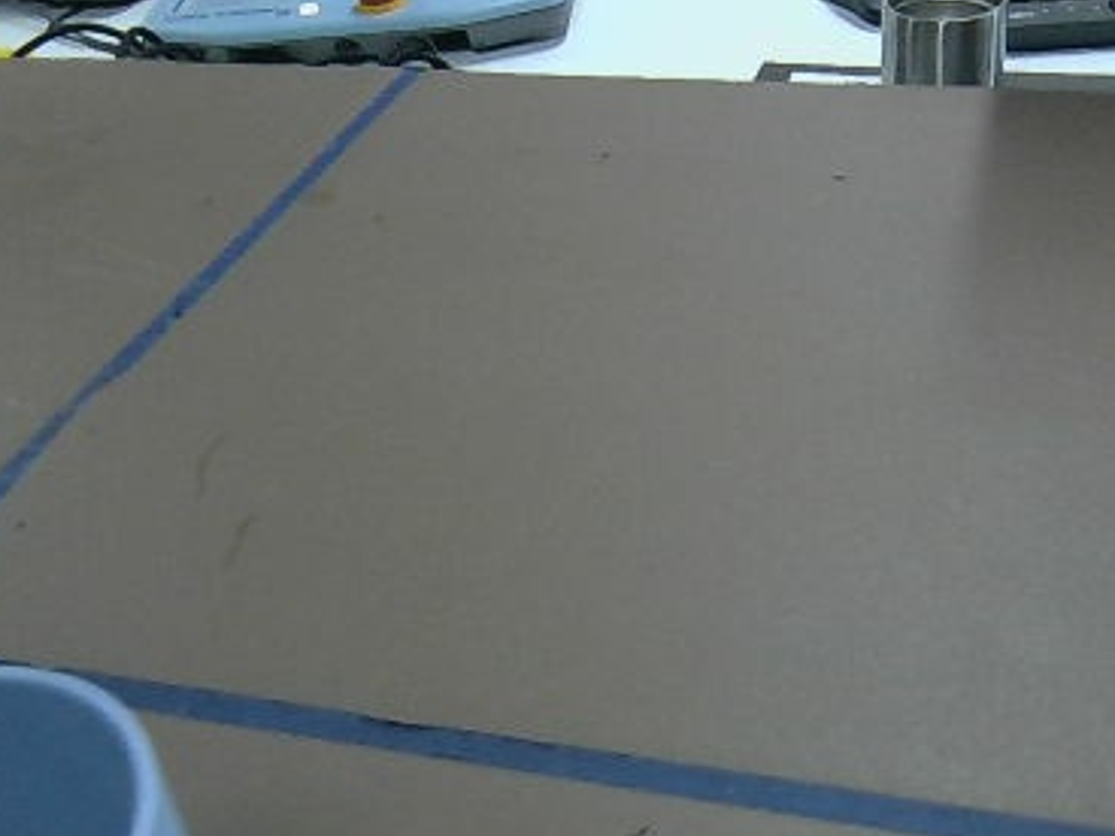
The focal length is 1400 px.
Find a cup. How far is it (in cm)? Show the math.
Position in the image: (943, 25)
Endpoints: (883, 31), (1004, 31)
Apparent span = 1004 - 883 = 121 px
True span ≈ 5.5 cm
Distance from the camera = focal length · true span / apparent span = 1400 · 5.5 / 121 = 63.6 cm
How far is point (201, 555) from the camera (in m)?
0.414
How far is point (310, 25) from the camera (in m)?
0.925
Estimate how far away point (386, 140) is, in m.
0.618
